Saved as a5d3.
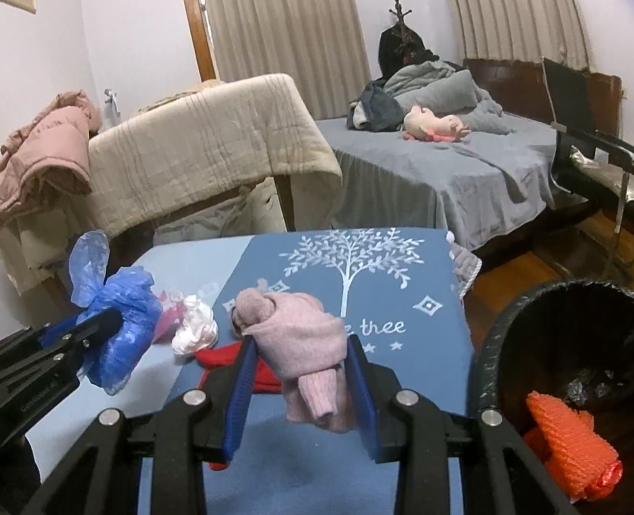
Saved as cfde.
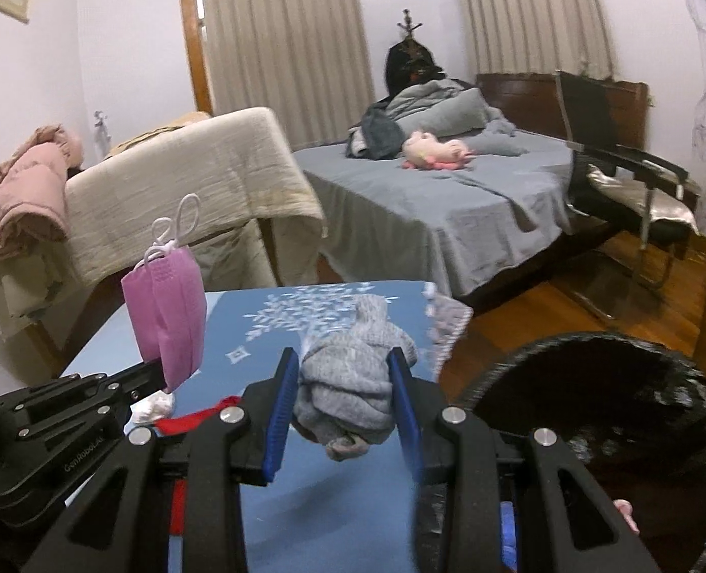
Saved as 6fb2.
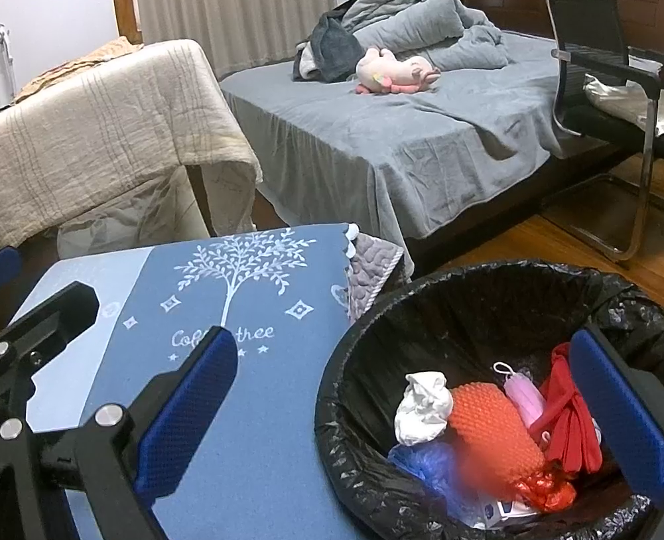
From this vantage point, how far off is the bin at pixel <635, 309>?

approx. 32.2 centimeters

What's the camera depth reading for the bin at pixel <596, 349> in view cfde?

approx. 26.7 centimeters

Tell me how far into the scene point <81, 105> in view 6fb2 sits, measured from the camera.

approx. 68.8 centimeters

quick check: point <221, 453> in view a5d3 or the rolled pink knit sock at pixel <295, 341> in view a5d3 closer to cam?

point <221, 453> in view a5d3

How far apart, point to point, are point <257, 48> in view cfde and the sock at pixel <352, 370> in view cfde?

approx. 280.5 centimeters

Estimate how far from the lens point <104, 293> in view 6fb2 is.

approx. 56.5 centimeters

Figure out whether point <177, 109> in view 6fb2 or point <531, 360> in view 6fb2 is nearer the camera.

point <531, 360> in view 6fb2

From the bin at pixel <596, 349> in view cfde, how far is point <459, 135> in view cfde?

approx. 149.7 centimeters

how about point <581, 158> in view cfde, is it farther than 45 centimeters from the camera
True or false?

true

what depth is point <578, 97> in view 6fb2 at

approx. 107.7 centimeters

